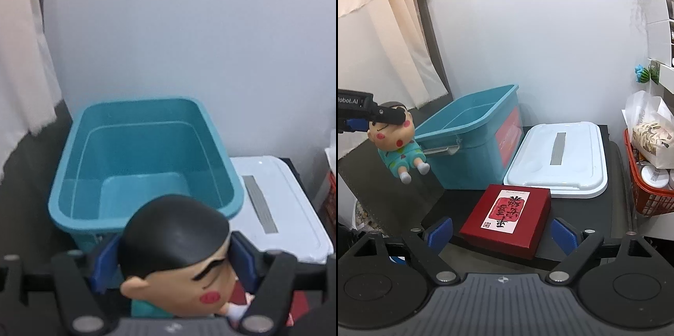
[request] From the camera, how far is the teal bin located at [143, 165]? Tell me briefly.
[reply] Maybe 52.7 cm.
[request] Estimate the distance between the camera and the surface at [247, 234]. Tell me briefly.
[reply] Somewhere near 40.9 cm.
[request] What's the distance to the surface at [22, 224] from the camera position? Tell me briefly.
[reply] Around 26.1 cm.
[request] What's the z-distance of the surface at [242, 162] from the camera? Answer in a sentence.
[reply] It's 55.4 cm away.
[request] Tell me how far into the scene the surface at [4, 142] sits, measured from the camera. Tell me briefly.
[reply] Around 25.6 cm.
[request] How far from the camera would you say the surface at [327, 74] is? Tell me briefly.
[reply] About 48.3 cm from the camera.
